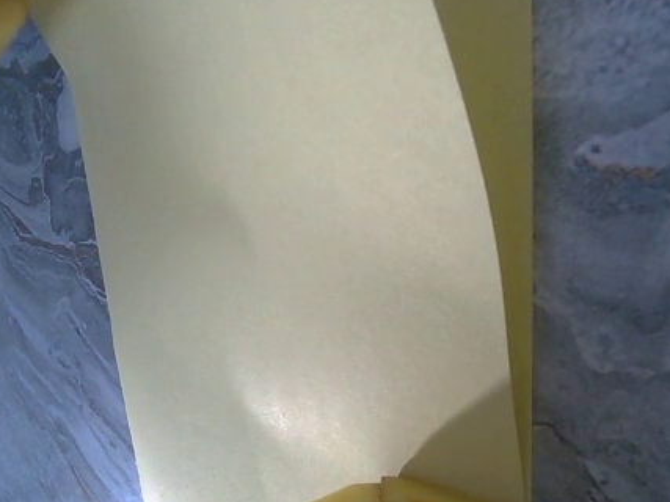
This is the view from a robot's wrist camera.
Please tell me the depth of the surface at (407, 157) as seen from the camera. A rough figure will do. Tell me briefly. Depth: 75 mm.
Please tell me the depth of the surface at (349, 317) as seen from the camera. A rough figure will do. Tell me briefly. Depth: 87 mm.
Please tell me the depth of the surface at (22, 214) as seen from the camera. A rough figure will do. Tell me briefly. Depth: 168 mm.
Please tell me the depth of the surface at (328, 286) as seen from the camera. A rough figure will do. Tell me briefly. Depth: 89 mm.
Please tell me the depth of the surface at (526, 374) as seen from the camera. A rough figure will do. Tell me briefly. Depth: 71 mm.
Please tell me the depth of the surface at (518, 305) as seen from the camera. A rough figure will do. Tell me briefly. Depth: 69 mm.
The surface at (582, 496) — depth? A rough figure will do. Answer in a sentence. I'd estimate 69 mm.
